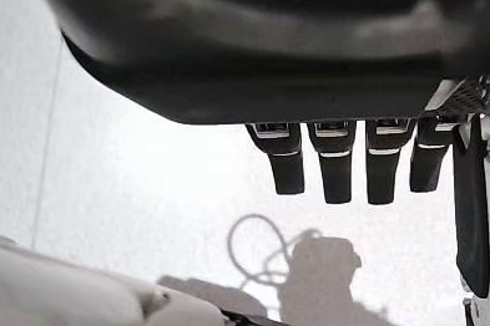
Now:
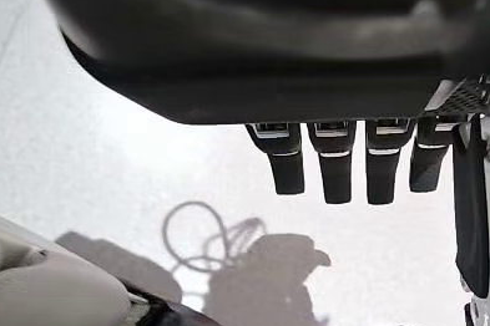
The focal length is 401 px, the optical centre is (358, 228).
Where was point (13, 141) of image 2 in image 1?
[80, 200]
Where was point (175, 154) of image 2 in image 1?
[220, 180]
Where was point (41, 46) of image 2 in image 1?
[83, 109]
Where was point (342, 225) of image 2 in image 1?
[387, 214]
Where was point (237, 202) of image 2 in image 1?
[281, 214]
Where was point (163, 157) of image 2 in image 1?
[211, 185]
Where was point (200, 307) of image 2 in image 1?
[277, 317]
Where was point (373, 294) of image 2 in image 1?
[431, 272]
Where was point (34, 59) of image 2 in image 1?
[79, 122]
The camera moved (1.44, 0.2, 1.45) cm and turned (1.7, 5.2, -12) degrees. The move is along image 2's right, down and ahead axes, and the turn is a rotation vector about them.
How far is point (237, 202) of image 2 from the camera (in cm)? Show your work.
In image 1: (281, 214)
Lens distortion: small
With the camera's turn undone = (281, 214) rotated by (-1.7, -5.2, 12) degrees = (246, 206)
Parallax in x = 246 - 237 = 9 px, too small to triangulate
Depth: about 49.6 cm
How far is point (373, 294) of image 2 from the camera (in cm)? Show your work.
In image 1: (431, 272)
Lens distortion: small
With the camera's turn undone = (431, 272) rotated by (-1.7, -5.2, 12) degrees = (383, 294)
Parallax in x = 383 - 373 = 10 px
Pixels from centre = 383 - 358 = 25 px
Depth = (focal length * move right - pixels from centre * move ahead) / parallax = (401 * 1.44 - 25 * 1.45) / 10 = (577.44 - 36.25) / 10 = 541.19 / 10 = 54.1 cm
